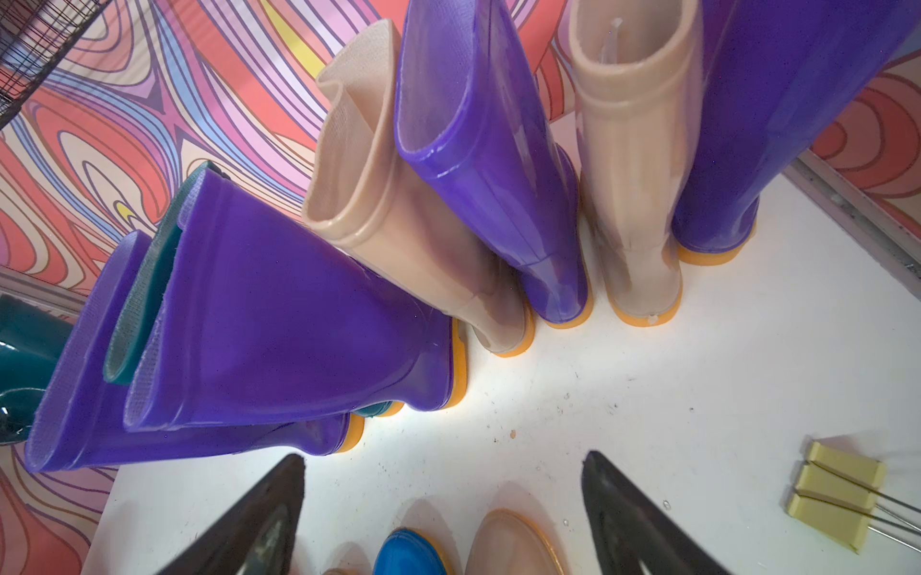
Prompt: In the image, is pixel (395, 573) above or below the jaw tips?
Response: below

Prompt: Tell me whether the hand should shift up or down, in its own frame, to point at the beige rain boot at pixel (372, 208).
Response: up

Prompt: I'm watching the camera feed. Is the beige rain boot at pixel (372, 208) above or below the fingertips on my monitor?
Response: above

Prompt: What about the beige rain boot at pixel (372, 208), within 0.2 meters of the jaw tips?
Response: yes

